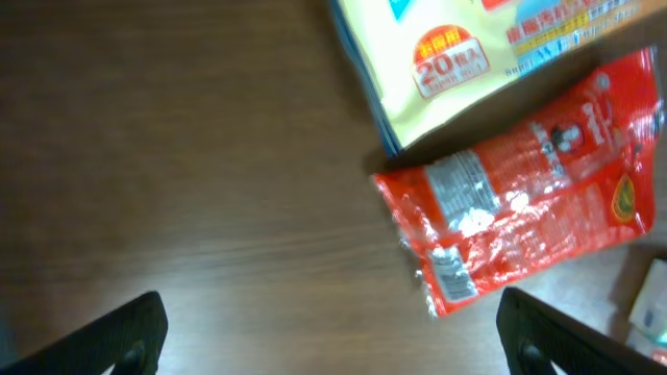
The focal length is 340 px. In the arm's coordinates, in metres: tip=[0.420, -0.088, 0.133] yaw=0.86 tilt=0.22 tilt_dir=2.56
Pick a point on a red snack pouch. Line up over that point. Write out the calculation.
Red snack pouch: pixel (538, 198)
Where the gripper would land: (339, 188)
Offset right in the picture ≈ 0.118 m
Offset up in the picture ≈ 0.004 m
Picture right, in the arm's axes = (cos(yaw), sin(yaw)) = (cos(0.86), sin(0.86)) = (0.652, 0.758)
Picture up, in the arm's axes = (-sin(yaw), cos(yaw)) = (-0.758, 0.652)
Move = offset right * picture right + offset up * picture up = 0.118 * (0.652, 0.758) + 0.004 * (-0.758, 0.652) = (0.074, 0.092) m
Goal = tip + move = (0.420, -0.088) + (0.074, 0.092) = (0.494, 0.004) m
Length of the move = sqrt(0.074^2 + 0.092^2) = 0.118 m
Already lined up (within 0.02 m)? 0.118 >= 0.02, so no
